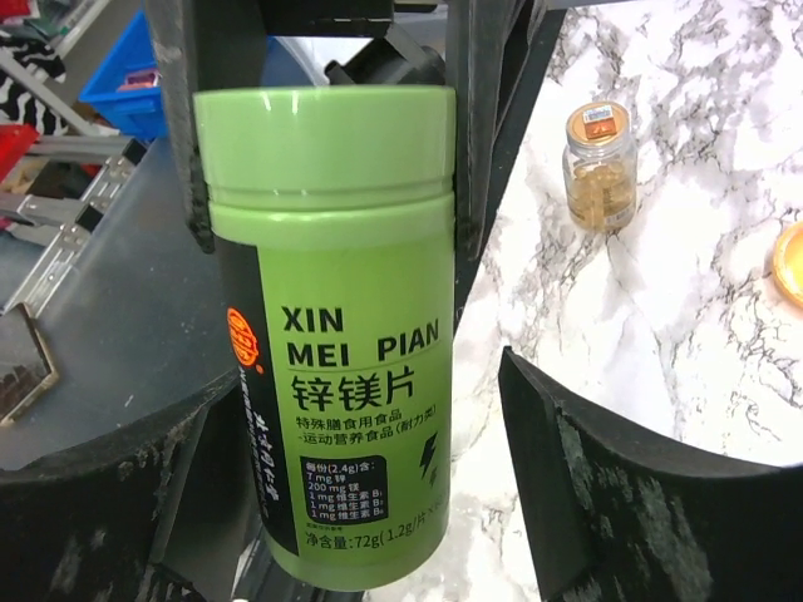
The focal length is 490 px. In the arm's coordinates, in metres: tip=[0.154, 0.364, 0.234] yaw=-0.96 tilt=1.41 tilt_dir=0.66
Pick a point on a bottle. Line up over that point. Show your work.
Bottle: pixel (330, 178)
Spot straight below the gripper: (384, 368)
Error right in the picture: about 0.021 m (measured parallel to the ground, though from here the point appears left of the landing spot)
Error up in the picture: about -0.003 m
Picture right, in the arm's axes = (cos(yaw), sin(yaw)) = (cos(-0.96), sin(-0.96)) = (0.574, -0.819)
Picture up, in the arm's axes = (-sin(yaw), cos(yaw)) = (0.819, 0.574)
Move = error right * picture right + error up * picture up = 0.021 * (0.574, -0.819) + (-0.003) * (0.819, 0.574) = (0.010, -0.019) m
Target = tip + move = (0.154, 0.364) + (0.010, -0.019) = (0.164, 0.345) m
Length of the move = sqrt(0.010^2 + (-0.019)^2) = 0.021 m
Lined up already (within 0.02 m)? 0.021 >= 0.02, so no
